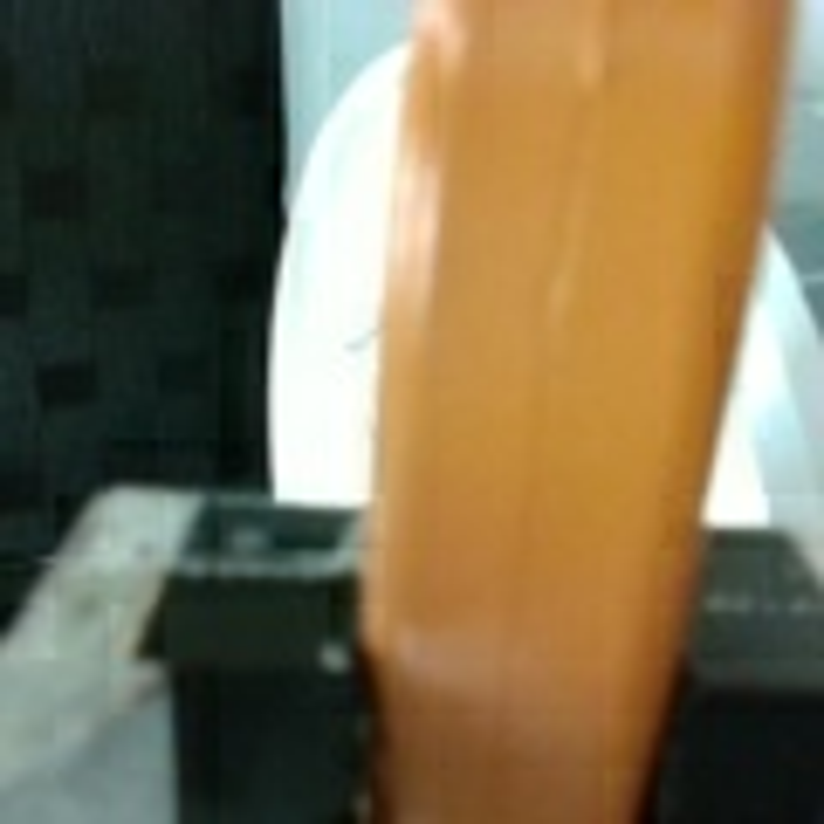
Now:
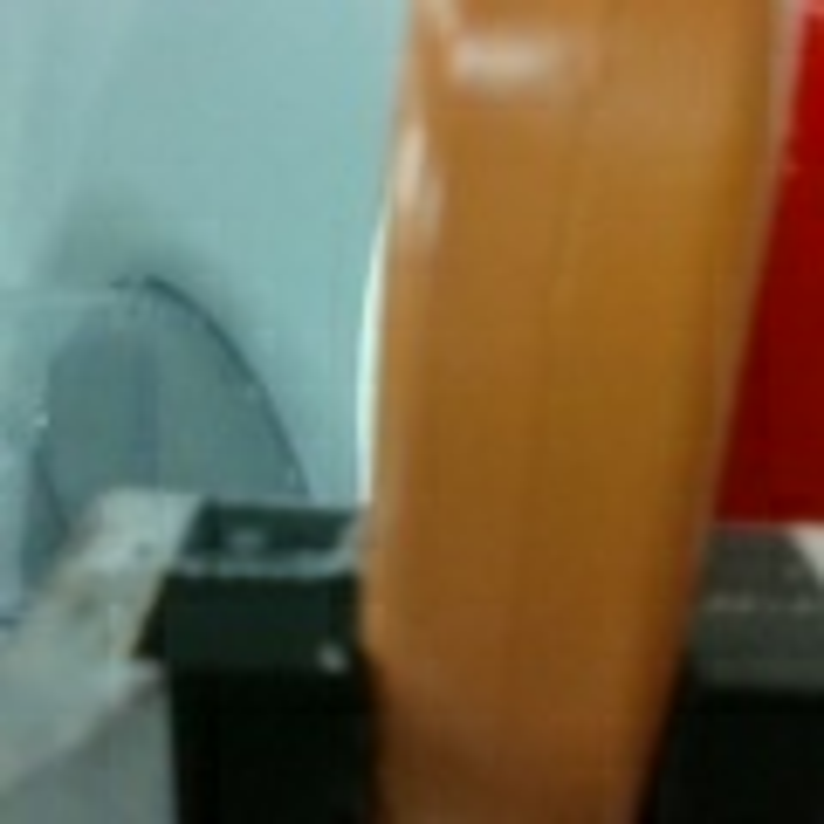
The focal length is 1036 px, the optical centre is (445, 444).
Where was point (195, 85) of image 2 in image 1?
out of view
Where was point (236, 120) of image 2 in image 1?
out of view
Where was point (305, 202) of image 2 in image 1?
out of view
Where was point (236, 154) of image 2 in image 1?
out of view
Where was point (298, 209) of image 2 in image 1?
out of view
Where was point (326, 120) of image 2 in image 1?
out of view
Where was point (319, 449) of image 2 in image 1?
out of view
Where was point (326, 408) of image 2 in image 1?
out of view
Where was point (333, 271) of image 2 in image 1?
out of view
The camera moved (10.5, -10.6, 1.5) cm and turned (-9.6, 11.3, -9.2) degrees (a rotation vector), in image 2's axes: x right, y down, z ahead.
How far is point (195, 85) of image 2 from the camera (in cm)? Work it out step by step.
Same point in image 1: out of view, so can't triangulate
Depth by eye: about 27.2 cm
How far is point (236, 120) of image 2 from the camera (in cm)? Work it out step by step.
Same point in image 1: out of view, so can't triangulate
Depth by eye: about 25.6 cm
